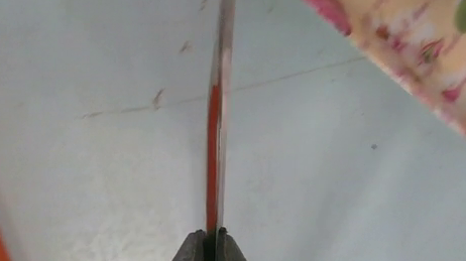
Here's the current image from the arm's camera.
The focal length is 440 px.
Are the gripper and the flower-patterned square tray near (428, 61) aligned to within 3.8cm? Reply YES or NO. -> NO
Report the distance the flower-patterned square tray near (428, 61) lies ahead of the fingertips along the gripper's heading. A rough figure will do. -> 6cm
